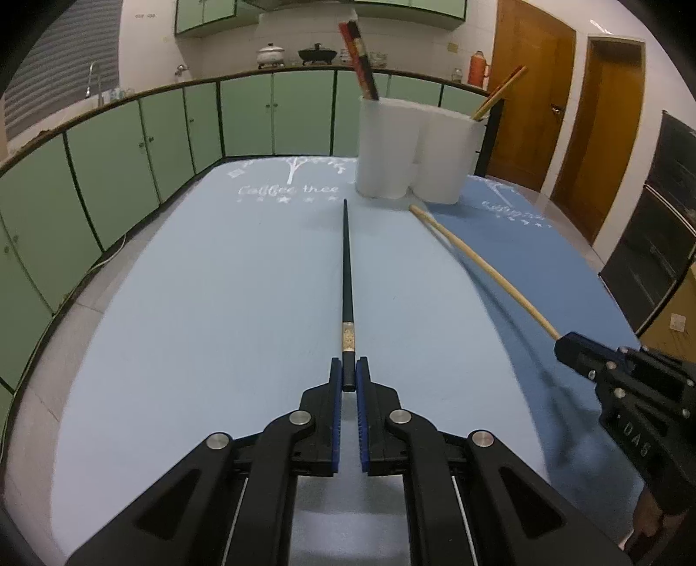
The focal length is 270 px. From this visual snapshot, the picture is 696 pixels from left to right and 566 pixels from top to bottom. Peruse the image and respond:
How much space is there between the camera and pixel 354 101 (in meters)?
1.493

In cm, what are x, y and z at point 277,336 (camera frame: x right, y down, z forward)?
(-4.5, 2.6, 16.5)

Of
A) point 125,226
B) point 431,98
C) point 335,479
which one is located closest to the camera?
point 335,479

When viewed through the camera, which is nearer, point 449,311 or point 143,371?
point 143,371

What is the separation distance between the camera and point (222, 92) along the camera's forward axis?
144.9 centimetres

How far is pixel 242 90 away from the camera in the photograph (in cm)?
144.9

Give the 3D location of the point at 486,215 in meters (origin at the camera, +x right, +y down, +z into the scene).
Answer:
(0.187, -0.109, 0.315)

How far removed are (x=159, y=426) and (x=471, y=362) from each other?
0.650 ft

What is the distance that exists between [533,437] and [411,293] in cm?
13.9

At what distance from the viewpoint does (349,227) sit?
258 millimetres

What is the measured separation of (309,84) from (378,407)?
203.7cm

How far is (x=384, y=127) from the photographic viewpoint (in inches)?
9.68

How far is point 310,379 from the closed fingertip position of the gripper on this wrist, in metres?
0.029

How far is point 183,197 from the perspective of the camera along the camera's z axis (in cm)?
140.9

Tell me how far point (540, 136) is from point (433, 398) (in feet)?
9.575

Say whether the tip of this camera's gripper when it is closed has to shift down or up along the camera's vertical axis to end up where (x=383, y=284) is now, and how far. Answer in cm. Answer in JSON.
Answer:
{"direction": "up", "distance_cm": 4.4}

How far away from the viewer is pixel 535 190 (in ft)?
7.070

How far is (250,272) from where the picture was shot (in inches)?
8.03

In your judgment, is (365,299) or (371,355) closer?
(371,355)

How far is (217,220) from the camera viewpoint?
0.846 ft

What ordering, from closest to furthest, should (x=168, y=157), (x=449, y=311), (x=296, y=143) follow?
(x=449, y=311) → (x=168, y=157) → (x=296, y=143)

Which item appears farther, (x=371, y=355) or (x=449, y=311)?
(x=449, y=311)

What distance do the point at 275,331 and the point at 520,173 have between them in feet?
9.548

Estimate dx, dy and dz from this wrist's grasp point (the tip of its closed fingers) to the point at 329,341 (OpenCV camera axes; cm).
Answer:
(-1.1, -0.6, 3.5)

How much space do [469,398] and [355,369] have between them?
0.077 m

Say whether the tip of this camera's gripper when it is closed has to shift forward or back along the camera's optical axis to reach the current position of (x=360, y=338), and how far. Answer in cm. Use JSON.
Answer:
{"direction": "forward", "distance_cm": 3.8}

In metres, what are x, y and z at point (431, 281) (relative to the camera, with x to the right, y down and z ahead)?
(0.069, -0.012, 0.211)
